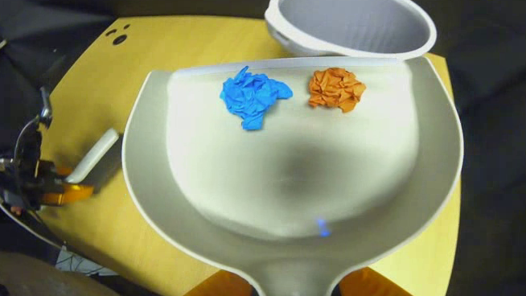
the white dustpan depth (from camera) - 16.2 centimetres
the blue paper wad at (252, 96) depth (from camera) - 17.2 centimetres
the orange paper wad at (336, 89) depth (from camera) - 17.0 centimetres
width of the orange paper wad at (336, 89) in scene - 3.9 centimetres
the orange paper wad at (336, 89) / the white dustpan at (293, 192) distance - 8.3 centimetres
